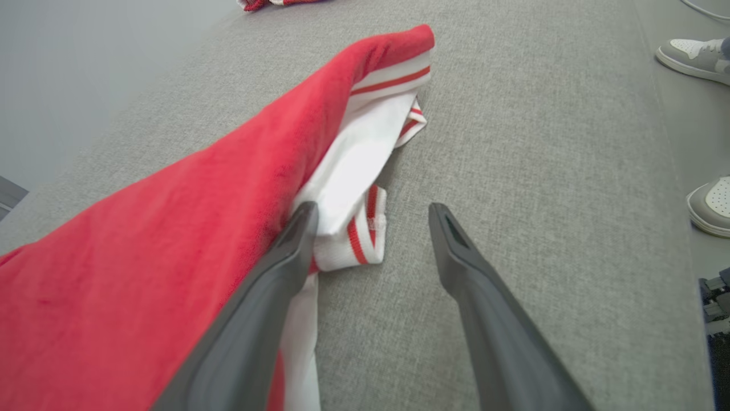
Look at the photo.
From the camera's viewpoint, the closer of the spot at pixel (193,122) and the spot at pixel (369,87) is the spot at pixel (369,87).
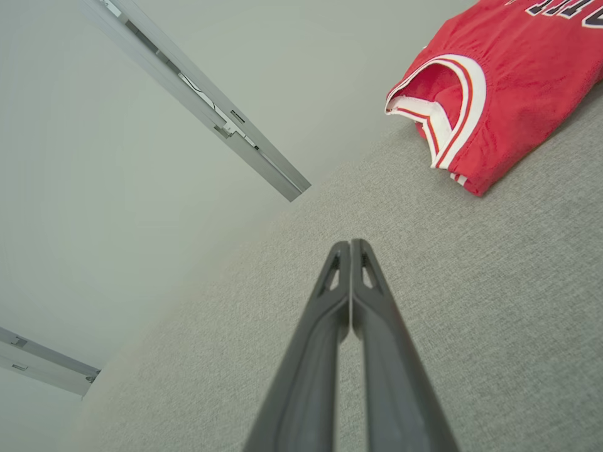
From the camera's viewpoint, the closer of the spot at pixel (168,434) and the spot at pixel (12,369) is the spot at pixel (168,434).
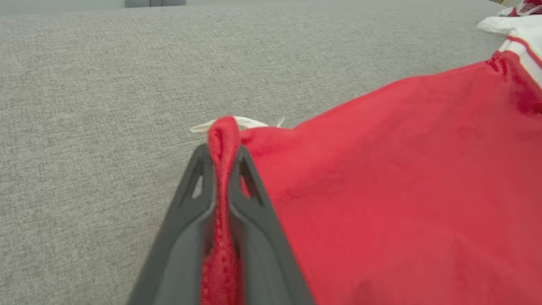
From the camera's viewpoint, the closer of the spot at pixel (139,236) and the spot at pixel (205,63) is the spot at pixel (139,236).
